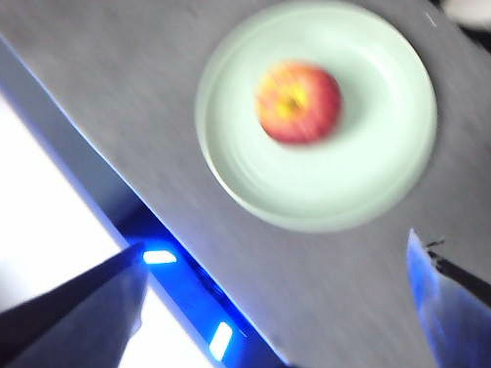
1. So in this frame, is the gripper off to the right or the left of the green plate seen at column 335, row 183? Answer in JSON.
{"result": "left"}
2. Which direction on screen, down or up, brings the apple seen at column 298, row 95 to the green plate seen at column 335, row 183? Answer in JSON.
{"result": "down"}
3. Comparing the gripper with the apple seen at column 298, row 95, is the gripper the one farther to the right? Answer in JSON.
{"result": false}
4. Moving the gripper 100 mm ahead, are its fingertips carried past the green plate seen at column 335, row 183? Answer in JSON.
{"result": false}
